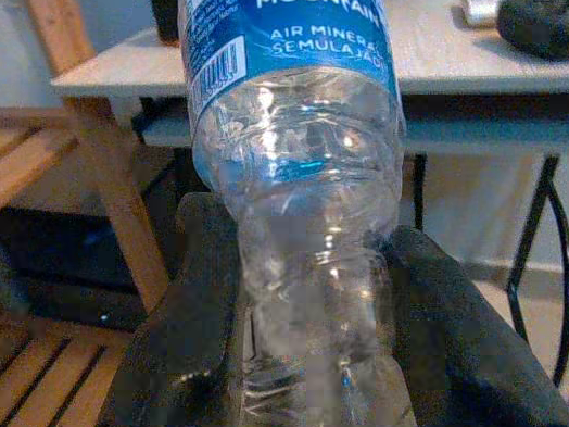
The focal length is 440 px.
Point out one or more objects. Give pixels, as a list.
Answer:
- clear plastic water bottle (299, 146)

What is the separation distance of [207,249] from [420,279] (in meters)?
0.04

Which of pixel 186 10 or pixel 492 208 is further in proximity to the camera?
pixel 492 208

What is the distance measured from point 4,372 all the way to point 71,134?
55.2cm

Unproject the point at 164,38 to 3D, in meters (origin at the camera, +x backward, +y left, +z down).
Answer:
(-0.481, 0.134, -0.195)

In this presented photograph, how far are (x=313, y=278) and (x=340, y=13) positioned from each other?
6.0 cm

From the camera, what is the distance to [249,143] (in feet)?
0.30

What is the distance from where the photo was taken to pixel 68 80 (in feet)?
1.38

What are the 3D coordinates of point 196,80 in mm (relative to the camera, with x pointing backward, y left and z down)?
(-105, 21, -32)

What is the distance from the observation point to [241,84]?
0.309 feet

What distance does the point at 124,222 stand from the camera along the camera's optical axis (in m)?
0.56

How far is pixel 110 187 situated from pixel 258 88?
484 millimetres

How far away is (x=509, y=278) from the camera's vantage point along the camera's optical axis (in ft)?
2.83

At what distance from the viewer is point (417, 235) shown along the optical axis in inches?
3.68

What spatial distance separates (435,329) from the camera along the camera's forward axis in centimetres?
6.6

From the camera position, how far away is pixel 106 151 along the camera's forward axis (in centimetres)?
50.9

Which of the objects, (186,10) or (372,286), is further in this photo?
(186,10)

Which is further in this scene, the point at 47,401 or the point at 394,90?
the point at 47,401
